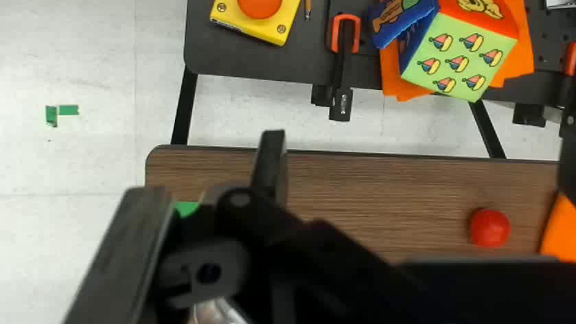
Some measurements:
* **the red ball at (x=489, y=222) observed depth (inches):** 23
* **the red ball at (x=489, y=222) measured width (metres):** 0.04
